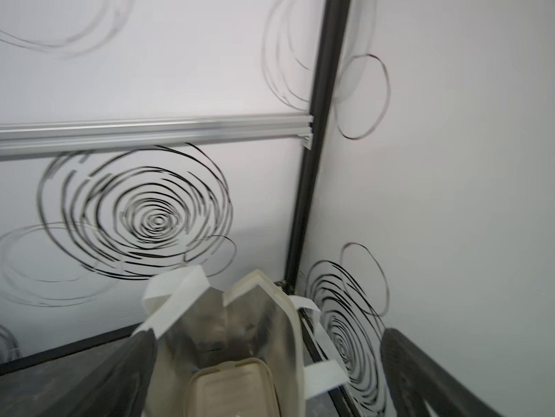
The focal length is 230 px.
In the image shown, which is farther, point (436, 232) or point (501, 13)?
point (436, 232)

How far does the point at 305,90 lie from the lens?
42.7cm

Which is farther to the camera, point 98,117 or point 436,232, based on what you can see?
point 98,117

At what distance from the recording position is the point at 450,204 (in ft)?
0.874

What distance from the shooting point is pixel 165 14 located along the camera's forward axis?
0.298 meters

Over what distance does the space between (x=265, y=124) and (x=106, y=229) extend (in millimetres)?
345

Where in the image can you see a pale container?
(231, 386)

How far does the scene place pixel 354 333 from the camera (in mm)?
467

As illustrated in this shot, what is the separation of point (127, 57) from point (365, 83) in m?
0.337

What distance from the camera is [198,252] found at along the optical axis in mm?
531

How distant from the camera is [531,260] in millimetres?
210

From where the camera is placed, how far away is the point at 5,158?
1.024 ft

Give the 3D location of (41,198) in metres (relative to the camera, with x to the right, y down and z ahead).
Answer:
(-0.376, -0.015, 0.355)

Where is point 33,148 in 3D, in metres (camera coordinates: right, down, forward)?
(-0.315, -0.072, 0.287)

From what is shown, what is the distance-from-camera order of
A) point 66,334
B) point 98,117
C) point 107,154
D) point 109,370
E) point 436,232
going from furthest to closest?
1. point 66,334
2. point 107,154
3. point 98,117
4. point 436,232
5. point 109,370

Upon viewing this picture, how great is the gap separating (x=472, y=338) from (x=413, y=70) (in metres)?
0.292

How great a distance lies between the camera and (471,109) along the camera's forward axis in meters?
0.236

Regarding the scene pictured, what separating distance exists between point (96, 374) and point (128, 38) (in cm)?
36.9
